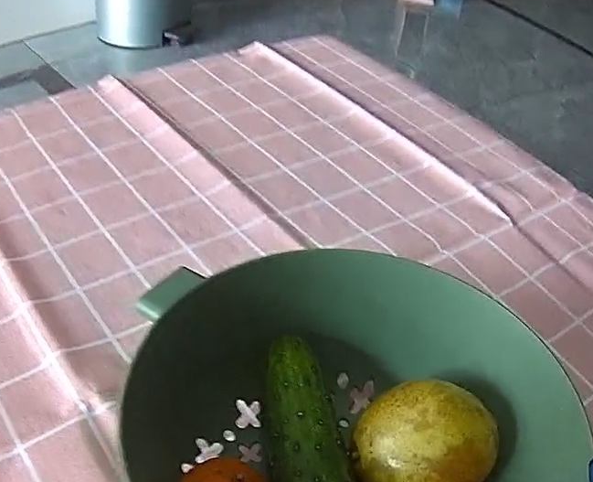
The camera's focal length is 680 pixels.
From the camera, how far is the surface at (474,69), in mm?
1817 mm
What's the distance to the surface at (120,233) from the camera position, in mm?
452 mm
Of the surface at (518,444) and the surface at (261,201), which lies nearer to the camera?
the surface at (518,444)
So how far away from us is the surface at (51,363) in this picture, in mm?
356 mm
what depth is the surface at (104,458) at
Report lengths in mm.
313 mm
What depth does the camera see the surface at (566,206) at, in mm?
552 mm
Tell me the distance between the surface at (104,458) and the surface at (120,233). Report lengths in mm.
180 mm
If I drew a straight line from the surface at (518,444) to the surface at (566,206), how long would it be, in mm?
302 mm
